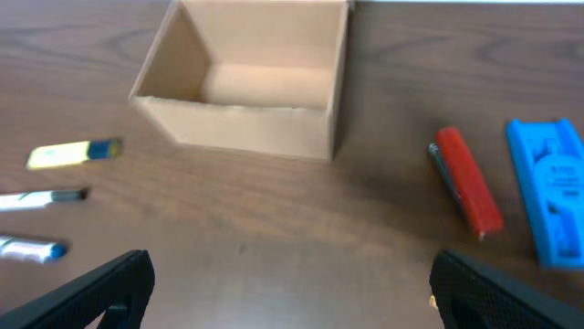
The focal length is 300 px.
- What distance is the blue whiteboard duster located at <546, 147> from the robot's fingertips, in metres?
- 0.320 metres
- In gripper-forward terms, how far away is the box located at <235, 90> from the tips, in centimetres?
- 32.4 centimetres
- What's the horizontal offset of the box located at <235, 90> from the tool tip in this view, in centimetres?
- Left: 7.3 centimetres
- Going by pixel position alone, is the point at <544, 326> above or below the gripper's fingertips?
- Below
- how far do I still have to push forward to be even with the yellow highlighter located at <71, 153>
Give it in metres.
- 0.263 metres
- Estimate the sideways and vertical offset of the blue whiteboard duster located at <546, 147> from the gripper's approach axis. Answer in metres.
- Right: 0.250 metres, down: 0.034 metres
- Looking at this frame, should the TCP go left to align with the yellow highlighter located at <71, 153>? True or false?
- True
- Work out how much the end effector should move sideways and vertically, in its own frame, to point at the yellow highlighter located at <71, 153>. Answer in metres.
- Left: 0.273 metres, down: 0.070 metres
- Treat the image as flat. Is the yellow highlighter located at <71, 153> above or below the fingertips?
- Above
